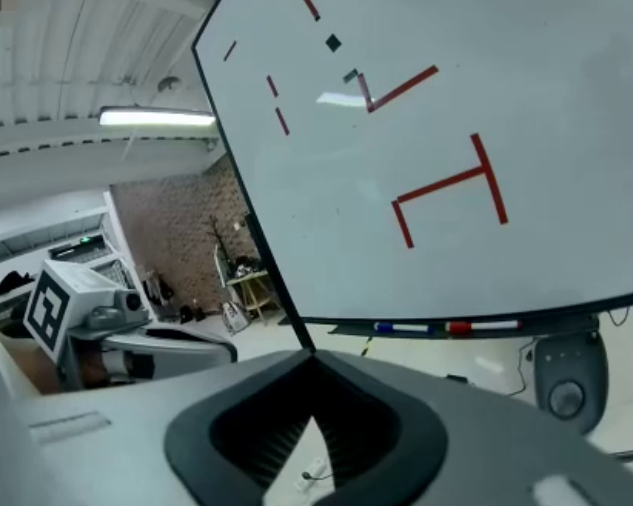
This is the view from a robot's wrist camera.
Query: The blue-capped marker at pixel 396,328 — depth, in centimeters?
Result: 41 cm
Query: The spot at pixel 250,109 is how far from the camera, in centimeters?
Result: 46 cm
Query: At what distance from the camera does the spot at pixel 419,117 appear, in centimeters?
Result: 27 cm
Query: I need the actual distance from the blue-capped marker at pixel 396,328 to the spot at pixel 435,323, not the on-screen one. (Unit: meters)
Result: 0.07 m
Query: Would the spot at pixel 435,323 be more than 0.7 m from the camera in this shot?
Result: no
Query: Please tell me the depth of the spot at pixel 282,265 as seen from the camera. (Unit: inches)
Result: 23 in
